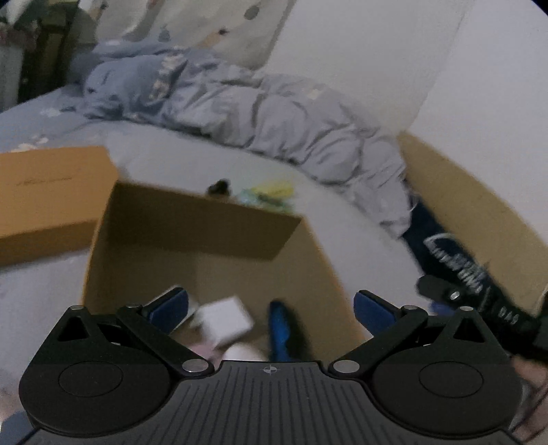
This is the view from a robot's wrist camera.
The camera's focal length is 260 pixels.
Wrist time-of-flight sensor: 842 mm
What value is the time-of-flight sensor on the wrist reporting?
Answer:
842 mm
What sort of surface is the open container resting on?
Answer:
A pale, whitish surface, like a bed sheet.
Work out whether the box at [213, 223] or the white block-shaped charger at [225, 320] is the more distant one. Tell me briefly.
Answer:
The box is further away.
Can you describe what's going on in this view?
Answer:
Dark gripper fingers are held over an open brown box with several small items inside, including white ones and a dark blue one. The box sits on a pale surface, with rumpled grey fabric behind it and another brown, flat-sided object to the left. A few more small objects lie around it.
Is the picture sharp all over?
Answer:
No, much of the scene looks soft and slightly blurry.
